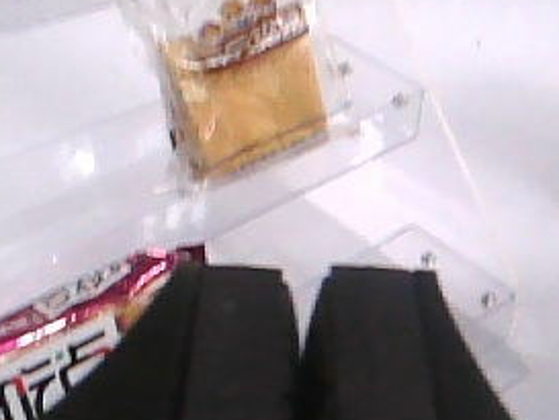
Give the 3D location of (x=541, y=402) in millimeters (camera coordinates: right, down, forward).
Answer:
(136, 99, 530)

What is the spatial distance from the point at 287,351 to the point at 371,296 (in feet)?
0.042

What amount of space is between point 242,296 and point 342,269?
0.040 ft

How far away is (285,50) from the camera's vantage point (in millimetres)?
477

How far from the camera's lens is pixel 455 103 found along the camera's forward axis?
76.1 cm

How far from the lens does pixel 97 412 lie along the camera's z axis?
86 millimetres

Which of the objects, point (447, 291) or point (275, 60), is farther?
point (447, 291)

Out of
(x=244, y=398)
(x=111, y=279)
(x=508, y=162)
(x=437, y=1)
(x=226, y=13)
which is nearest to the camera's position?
(x=244, y=398)

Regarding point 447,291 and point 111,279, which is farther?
point 447,291

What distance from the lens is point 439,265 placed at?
60.4 centimetres

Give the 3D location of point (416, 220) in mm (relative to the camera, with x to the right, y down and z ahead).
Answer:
(88, 7, 647)

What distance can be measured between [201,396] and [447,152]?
2.074 feet

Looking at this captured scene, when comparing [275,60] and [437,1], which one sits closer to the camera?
[275,60]

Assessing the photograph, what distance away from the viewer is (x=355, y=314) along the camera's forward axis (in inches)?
4.08

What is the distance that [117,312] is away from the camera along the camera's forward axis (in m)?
0.397

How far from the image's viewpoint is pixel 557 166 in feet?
2.282

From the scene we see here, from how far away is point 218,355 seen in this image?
0.319 ft

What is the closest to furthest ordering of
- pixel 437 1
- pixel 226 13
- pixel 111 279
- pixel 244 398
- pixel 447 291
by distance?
pixel 244 398 < pixel 111 279 < pixel 226 13 < pixel 447 291 < pixel 437 1

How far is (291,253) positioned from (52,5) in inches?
9.47

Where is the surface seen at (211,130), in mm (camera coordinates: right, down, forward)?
(-32, -37, 468)

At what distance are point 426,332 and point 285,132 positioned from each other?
391mm

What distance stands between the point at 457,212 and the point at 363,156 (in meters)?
0.153

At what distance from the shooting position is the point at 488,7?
2.921 ft
